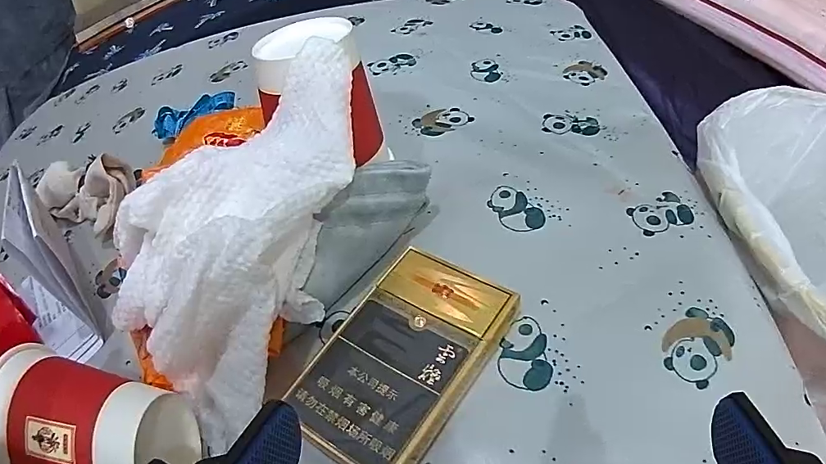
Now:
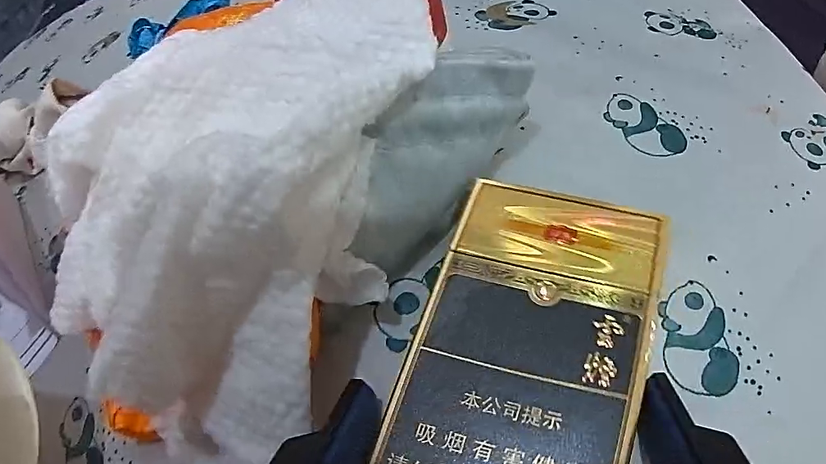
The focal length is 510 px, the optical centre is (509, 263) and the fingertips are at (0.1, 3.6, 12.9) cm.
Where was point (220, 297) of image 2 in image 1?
[223, 307]
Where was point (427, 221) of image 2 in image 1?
[352, 273]
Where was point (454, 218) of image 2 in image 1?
[371, 272]
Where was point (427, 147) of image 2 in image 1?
[354, 226]
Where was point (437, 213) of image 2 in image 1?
[359, 269]
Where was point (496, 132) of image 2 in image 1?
[403, 216]
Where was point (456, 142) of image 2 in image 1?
[373, 223]
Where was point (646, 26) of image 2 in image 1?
[541, 127]
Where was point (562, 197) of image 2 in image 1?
[442, 262]
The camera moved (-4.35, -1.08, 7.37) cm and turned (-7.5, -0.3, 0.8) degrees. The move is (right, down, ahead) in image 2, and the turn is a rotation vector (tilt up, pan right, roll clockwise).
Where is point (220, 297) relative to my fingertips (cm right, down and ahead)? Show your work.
Match in image 1: (223, 307)
Lens distortion: too large to triangulate
Depth: about 9.0 cm
Right of the camera: about -5.8 cm
Down from the camera: about 0.7 cm
Offset = (right, down, depth) - fingertips = (-5.8, 0.7, 9.0) - (0.1, 3.6, 12.9) = (-5.9, -2.9, -3.9) cm
Between the fingers? no
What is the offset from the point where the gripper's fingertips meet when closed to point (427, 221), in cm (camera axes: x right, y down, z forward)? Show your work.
Match in image 1: (352, 273)
Lens distortion: too large to triangulate
Depth: about 13.9 cm
Right of the camera = (x - centre x) * depth / focal length = (427 - 509) * 13.9 / 510 = -2.2 cm
Down from the camera = (y - centre y) * depth / focal length = (221 - 263) * 13.9 / 510 = -1.1 cm
Offset = (right, down, depth) - fingertips = (-2.2, -1.1, 13.9) - (0.1, 3.6, 12.9) = (-2.3, -4.7, 1.0) cm
Between the fingers? no
